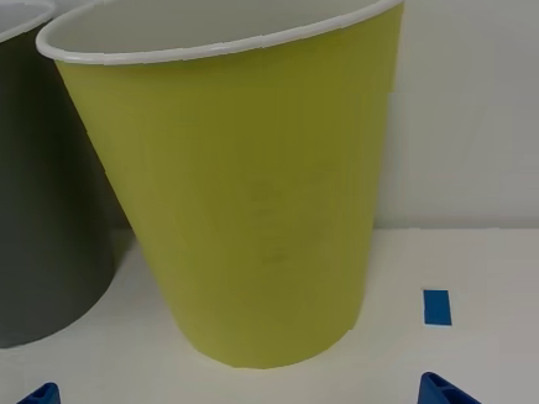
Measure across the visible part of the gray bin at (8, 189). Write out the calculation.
True span ≈ 27.6 cm
Edge pixels: (35, 3), (35, 341)
Apparent span = 341 − 3 = 338 px
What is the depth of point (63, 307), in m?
0.405
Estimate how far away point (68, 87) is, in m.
0.245
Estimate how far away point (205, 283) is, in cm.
30.1
